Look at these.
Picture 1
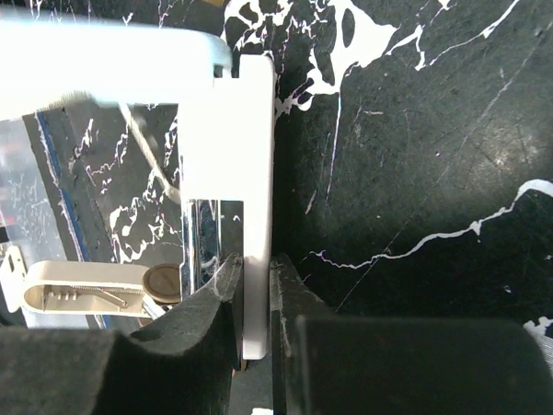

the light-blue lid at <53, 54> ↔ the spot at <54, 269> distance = 11.6 centimeters
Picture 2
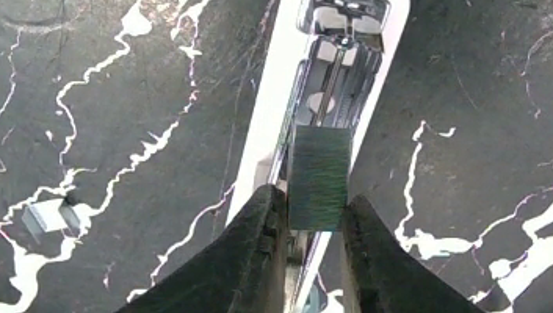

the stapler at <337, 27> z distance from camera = 15.4 centimeters
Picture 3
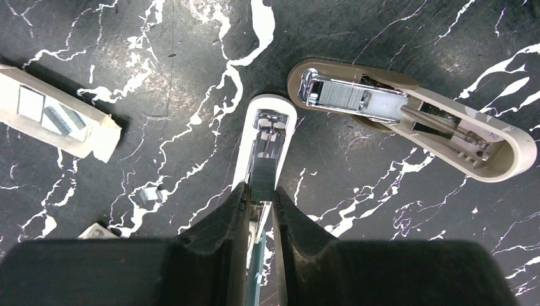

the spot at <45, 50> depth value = 15.1 centimeters
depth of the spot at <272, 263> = 24.9 centimeters
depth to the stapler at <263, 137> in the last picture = 15.7 centimeters
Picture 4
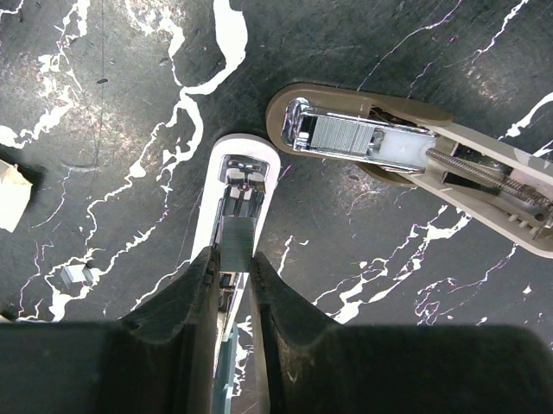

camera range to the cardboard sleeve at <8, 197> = 15.1 centimeters
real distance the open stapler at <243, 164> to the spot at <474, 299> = 15.9 centimeters
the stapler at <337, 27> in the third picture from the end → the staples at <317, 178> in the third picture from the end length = 3.6 centimeters
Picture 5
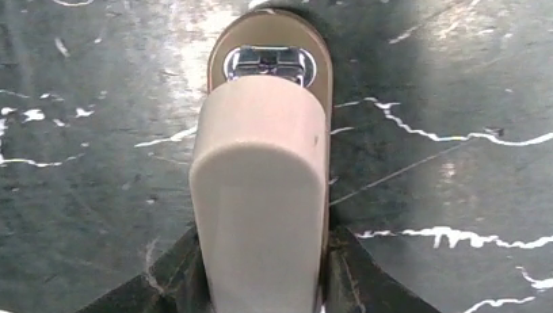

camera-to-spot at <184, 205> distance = 15.5 centimeters
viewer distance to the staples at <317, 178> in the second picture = 14.7 centimeters
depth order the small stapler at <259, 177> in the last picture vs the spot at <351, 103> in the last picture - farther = The spot at <351, 103> in the last picture
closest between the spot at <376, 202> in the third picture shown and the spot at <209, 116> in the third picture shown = The spot at <209, 116> in the third picture shown
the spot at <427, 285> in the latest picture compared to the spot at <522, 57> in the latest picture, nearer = The spot at <522, 57> in the latest picture
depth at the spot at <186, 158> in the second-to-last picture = 16.0 centimeters
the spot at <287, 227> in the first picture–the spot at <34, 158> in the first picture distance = 38.6 centimeters
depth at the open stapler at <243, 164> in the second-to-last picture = 15.7 centimeters
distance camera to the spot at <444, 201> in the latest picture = 14.4 centimeters
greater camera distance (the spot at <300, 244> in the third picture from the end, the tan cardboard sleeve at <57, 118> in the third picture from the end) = The tan cardboard sleeve at <57, 118> in the third picture from the end
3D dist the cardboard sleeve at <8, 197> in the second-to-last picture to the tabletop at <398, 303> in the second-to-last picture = 20.7 centimeters
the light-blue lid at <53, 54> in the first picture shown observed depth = 10.8 centimeters
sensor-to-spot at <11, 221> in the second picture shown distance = 21.5 centimeters
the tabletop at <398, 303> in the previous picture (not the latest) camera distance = 22.0 centimeters
